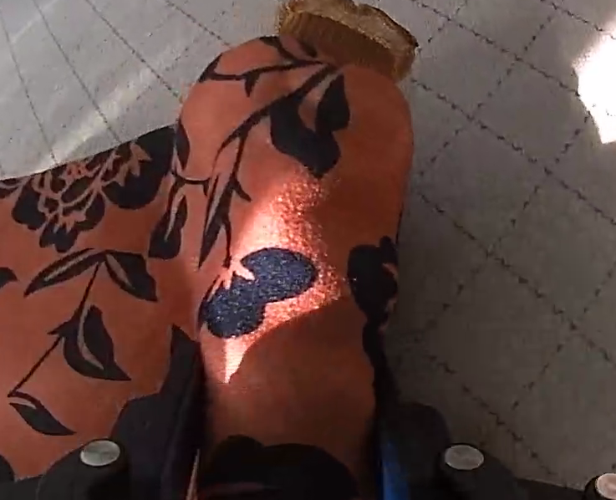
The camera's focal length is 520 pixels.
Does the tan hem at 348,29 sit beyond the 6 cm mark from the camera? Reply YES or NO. YES
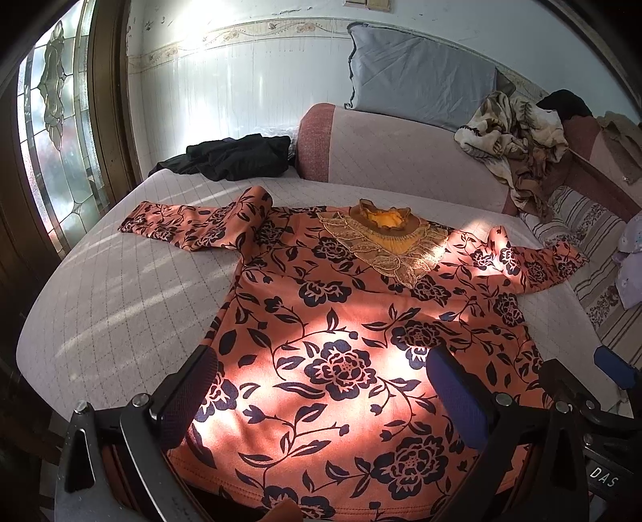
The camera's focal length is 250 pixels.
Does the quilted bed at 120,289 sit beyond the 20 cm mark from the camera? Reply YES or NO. YES
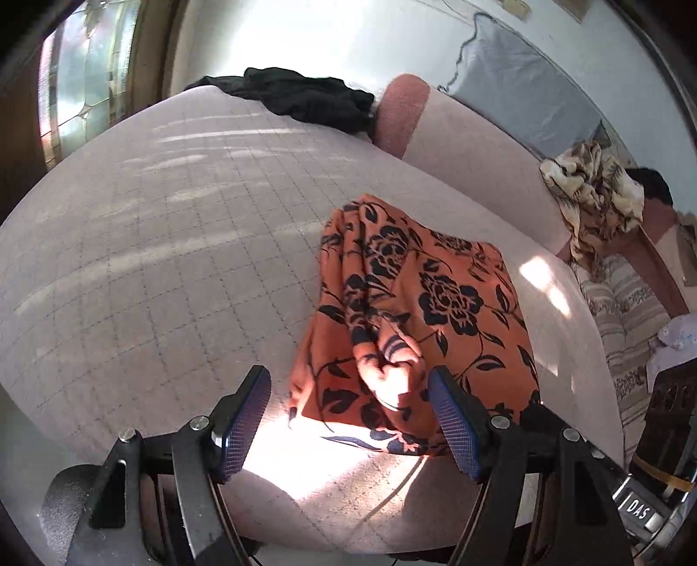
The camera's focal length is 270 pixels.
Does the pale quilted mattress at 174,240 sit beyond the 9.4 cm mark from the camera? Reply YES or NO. YES
